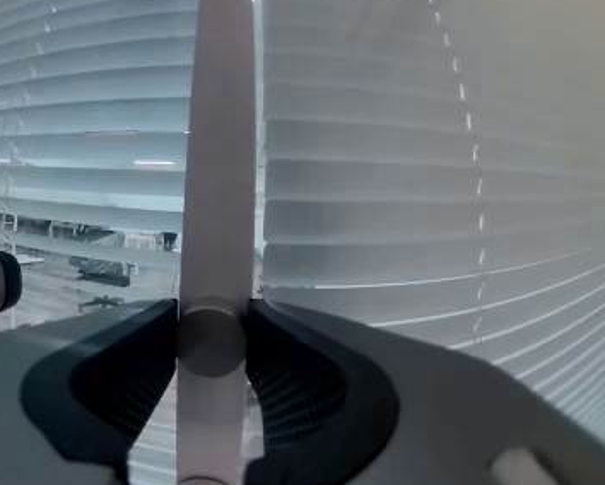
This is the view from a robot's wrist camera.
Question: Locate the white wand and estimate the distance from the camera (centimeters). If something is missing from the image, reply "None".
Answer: (217,82), 10 cm

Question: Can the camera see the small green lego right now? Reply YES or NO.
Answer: NO

